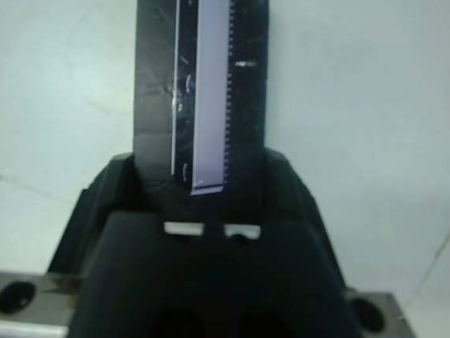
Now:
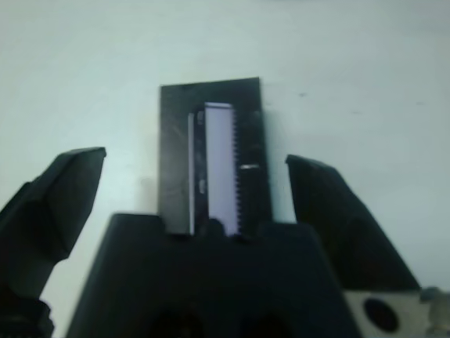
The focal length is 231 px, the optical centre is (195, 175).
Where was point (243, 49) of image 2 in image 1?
out of view
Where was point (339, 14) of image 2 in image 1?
out of view
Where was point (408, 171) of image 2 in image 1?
out of view
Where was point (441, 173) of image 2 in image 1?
out of view
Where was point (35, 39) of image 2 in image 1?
out of view
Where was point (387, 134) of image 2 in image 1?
out of view
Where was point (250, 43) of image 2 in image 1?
out of view
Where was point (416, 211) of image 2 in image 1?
out of view
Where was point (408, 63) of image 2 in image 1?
out of view
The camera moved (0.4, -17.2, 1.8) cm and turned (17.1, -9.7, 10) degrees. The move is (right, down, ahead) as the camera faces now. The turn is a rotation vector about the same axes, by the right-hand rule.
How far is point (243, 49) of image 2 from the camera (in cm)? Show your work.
In image 1: out of view, so can't triangulate
Depth by eye ≈ 16.1 cm
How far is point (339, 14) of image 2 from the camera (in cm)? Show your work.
In image 1: out of view, so can't triangulate
Depth by eye ≈ 15.6 cm
